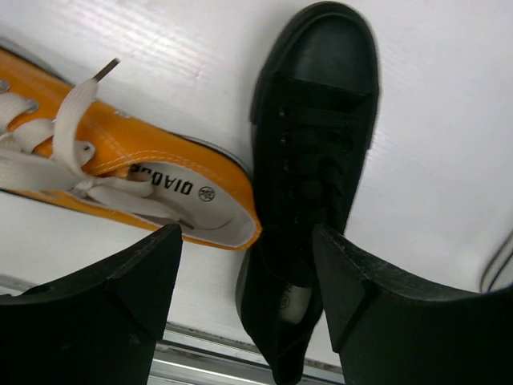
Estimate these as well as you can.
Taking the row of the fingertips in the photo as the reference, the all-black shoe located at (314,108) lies above it.
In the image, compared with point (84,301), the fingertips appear higher.
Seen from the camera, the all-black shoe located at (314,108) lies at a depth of 0.185 m.
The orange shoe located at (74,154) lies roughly 0.086 m from the fingertips.
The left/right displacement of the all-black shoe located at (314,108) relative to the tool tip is 0.039 m to the right.
